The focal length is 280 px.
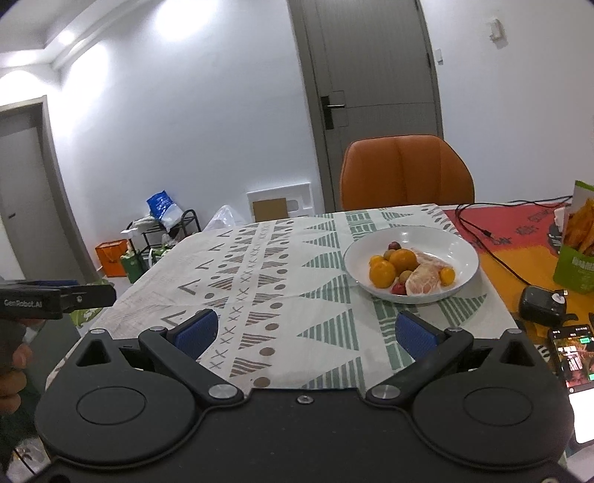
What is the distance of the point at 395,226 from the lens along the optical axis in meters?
0.571

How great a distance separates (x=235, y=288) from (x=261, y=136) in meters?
1.565

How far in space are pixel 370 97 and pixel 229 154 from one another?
104.9cm

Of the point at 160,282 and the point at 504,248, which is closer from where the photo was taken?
the point at 504,248

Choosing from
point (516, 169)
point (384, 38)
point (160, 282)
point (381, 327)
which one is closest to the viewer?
point (381, 327)

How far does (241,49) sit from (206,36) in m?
0.313

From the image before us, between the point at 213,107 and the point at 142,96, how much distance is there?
2.199 ft

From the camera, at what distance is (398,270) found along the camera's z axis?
0.383m

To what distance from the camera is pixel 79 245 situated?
6.916 ft

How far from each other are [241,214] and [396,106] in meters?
1.345

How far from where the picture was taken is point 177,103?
1709 millimetres

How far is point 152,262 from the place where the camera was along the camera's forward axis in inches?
71.59

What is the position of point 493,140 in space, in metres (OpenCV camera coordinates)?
(0.884, -0.490, 1.009)

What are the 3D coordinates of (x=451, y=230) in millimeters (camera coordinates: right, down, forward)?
(277, -28, 474)

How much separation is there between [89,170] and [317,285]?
2.710m

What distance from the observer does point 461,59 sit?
1.046 metres

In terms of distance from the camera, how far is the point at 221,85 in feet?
5.373

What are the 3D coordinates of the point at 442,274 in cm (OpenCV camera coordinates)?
(19.4, 4.1, 35.6)

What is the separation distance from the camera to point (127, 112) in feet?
5.716

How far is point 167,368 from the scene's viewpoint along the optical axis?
6.4 cm

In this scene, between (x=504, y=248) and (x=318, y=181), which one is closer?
(x=504, y=248)

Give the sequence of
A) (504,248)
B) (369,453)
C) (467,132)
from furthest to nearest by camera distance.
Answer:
(467,132) → (504,248) → (369,453)
